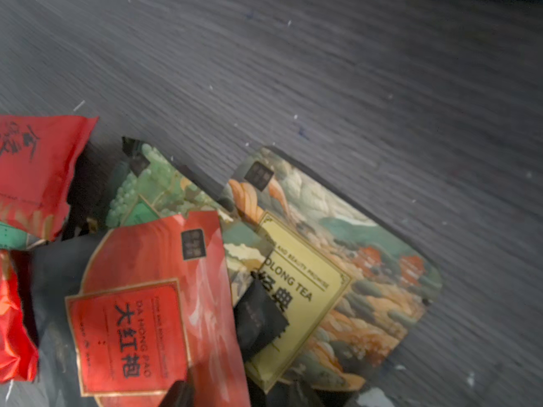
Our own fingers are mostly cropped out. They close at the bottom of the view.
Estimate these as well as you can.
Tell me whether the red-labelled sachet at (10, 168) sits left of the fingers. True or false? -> True
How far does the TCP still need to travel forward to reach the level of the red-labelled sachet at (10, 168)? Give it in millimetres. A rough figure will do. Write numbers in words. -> Sixty-three millimetres
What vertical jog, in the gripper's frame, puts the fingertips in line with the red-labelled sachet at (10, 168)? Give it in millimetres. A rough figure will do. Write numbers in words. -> Fifty-six millimetres up
